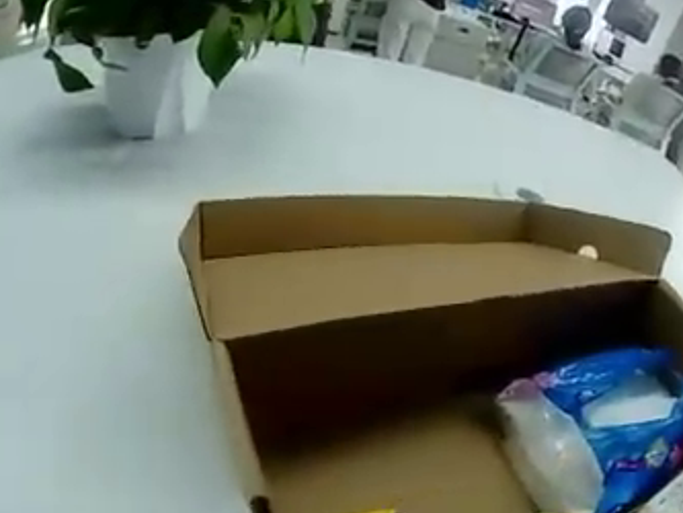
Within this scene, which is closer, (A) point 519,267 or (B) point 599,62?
(A) point 519,267

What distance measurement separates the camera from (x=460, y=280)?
23.6 centimetres

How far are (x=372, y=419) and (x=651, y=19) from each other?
3.811 m

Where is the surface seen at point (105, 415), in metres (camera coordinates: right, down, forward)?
(-0.144, 0.082, 0.214)

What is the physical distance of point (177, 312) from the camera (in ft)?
0.923

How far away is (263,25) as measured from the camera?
416 mm

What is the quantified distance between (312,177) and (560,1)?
314.4cm

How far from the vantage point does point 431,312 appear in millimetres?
195

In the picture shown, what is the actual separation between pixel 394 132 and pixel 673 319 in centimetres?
43.4

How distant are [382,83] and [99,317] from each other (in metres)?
0.657

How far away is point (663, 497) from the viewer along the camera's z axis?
0.137 m

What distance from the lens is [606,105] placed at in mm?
2462

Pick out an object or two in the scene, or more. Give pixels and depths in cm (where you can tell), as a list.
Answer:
- shoe box (329,407): 21.2 cm
- clear plastic bag (544,450)

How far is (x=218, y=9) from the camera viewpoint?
0.335 m

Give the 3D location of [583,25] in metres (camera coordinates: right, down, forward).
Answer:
(1.265, -1.411, 1.965)

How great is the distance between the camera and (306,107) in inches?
23.59

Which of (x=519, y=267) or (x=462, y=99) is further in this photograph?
(x=462, y=99)

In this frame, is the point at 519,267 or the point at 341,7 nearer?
the point at 519,267
